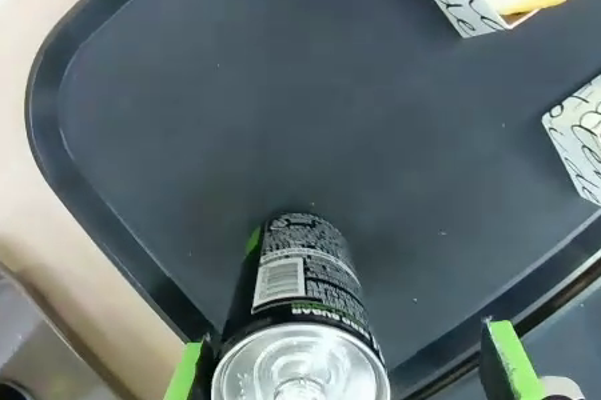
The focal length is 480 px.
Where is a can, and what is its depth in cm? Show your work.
Pixel: (299, 354)
Edges: (218, 357), (367, 320)
Size in pixels = sqrt((367 - 218)^2 + (357 - 320)^2) = 154 px
Actual size: about 4.2 cm
Depth = focal length * actual size / size in pixels = 480 * 4.2 / 154 = 13.1 cm
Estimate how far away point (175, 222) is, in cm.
23.6
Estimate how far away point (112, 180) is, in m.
0.231
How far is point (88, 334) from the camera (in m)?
0.255
